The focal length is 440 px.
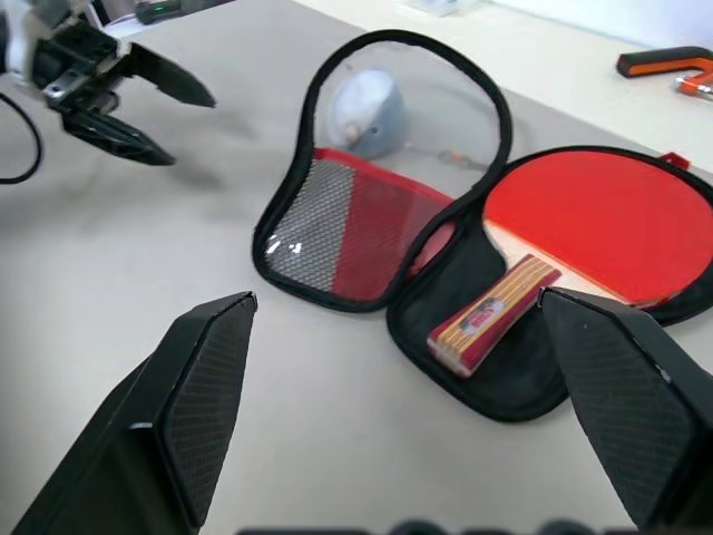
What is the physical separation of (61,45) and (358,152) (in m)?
0.22

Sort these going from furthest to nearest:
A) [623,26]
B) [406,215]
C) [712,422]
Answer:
[623,26] > [406,215] > [712,422]

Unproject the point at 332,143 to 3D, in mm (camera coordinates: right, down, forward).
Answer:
(-16, -109, 386)

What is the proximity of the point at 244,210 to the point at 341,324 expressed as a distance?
141 millimetres

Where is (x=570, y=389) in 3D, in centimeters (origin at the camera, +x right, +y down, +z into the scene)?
(4.7, 2.6, 9.3)

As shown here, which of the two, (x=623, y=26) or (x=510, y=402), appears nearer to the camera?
(x=510, y=402)

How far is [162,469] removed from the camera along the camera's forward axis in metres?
0.06

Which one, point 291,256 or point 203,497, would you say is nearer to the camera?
point 203,497

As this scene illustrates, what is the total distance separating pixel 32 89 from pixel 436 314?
0.32 m

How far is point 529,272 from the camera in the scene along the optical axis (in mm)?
280

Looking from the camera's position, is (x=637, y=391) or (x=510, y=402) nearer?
(x=637, y=391)

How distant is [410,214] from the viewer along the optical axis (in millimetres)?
322

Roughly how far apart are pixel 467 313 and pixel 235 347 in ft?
0.64

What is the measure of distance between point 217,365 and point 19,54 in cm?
32.7

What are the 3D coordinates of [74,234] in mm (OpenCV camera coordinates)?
(-229, -28, 361)

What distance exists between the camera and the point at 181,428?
6.4cm

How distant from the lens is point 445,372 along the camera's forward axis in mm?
256

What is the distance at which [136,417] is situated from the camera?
5.9 centimetres

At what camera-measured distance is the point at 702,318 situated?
0.889ft

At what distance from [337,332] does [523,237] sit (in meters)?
0.15

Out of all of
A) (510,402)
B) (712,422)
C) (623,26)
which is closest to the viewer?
(712,422)

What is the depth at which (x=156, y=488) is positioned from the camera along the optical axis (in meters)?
0.06

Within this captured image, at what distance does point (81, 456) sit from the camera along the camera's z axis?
56mm
